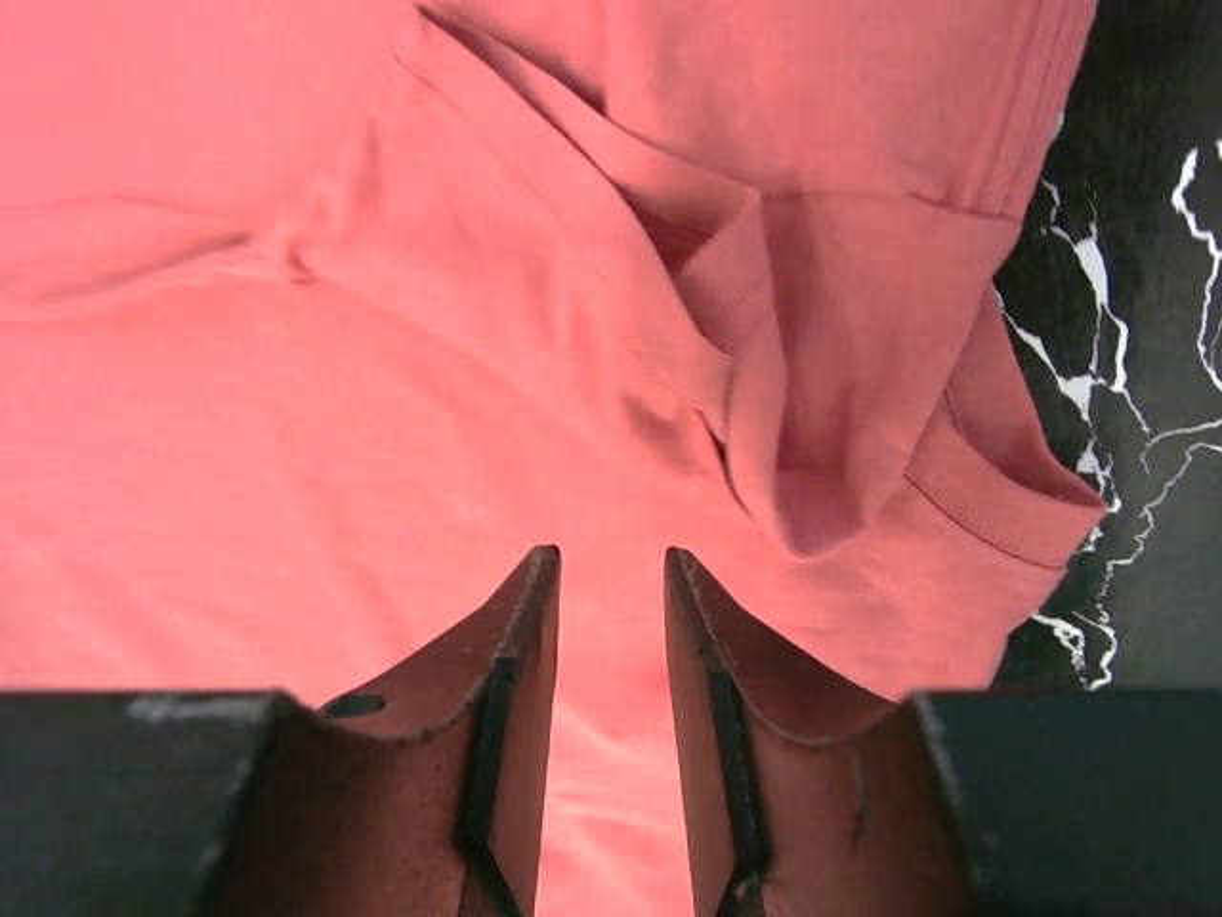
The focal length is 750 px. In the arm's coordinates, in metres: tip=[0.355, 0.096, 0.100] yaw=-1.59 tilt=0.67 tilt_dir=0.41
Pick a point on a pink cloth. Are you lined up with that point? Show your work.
Pink cloth: pixel (392, 297)
Going straight down, the gripper lands at: (682, 480)
Error right in the image ≈ -0.091 m
Error up in the image ≈ 0.048 m
Image right, in the arm's axes = (cos(yaw), sin(yaw)) = (cos(-1.59), sin(-1.59)) = (-0.019, -1.000)
Image up, in the arm's axes = (-sin(yaw), cos(yaw)) = (1.000, -0.019)
Move = error right · image right + error up · image up = -0.091 · (-0.019, -1.000) + 0.048 · (1.000, -0.019) = (0.050, 0.090) m
Target = tip + move = (0.355, 0.096) + (0.050, 0.090) = (0.405, 0.186) m
Distance to move = √(0.050² + 0.090²) = 0.103 m
Lined up (within 0.02 m)? 0.103 ≥ 0.02, so no
